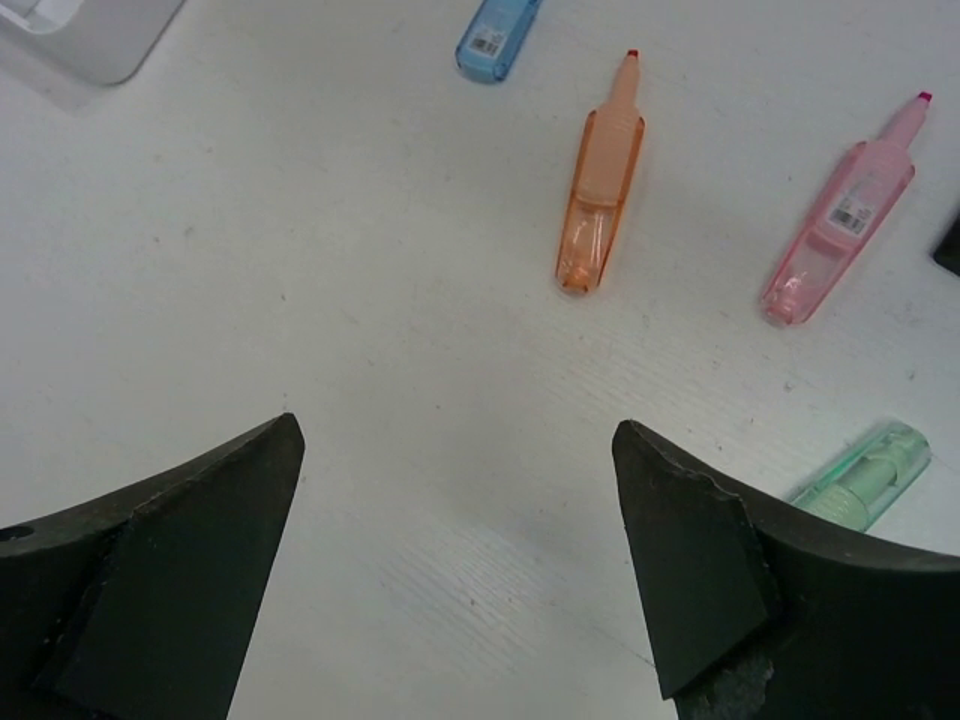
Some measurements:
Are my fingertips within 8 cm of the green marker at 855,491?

nope

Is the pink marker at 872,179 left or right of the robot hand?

right

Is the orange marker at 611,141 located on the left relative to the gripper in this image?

nope

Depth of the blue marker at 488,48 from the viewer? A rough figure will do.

28 cm

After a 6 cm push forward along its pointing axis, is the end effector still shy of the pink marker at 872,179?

yep

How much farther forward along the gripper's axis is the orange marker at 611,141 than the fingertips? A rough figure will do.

16 cm

